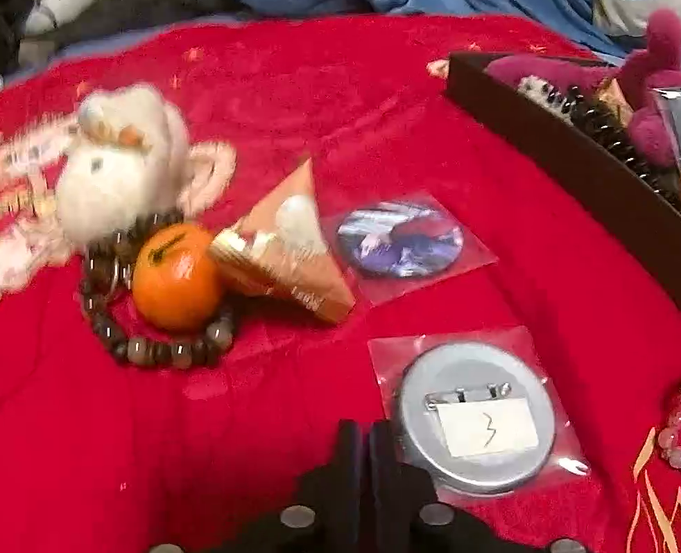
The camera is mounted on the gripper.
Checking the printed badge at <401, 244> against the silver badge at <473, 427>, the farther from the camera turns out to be the printed badge.
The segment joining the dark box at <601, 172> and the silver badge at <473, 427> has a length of 0.17 m.
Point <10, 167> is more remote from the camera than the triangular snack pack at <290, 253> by 0.12 m.
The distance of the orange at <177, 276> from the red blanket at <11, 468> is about 0.09 m.
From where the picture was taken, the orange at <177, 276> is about 0.14 m away.
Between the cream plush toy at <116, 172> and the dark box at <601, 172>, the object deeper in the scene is the dark box.
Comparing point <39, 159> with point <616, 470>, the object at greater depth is point <39, 159>.
